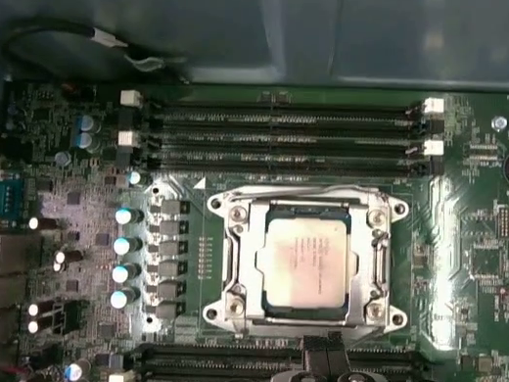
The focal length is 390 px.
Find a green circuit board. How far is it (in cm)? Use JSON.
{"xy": [478, 235], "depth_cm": 19.9}
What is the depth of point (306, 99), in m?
0.20
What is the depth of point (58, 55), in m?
0.17
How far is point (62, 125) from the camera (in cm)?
20.3
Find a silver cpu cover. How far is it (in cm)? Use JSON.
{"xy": [306, 249], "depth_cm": 19.0}
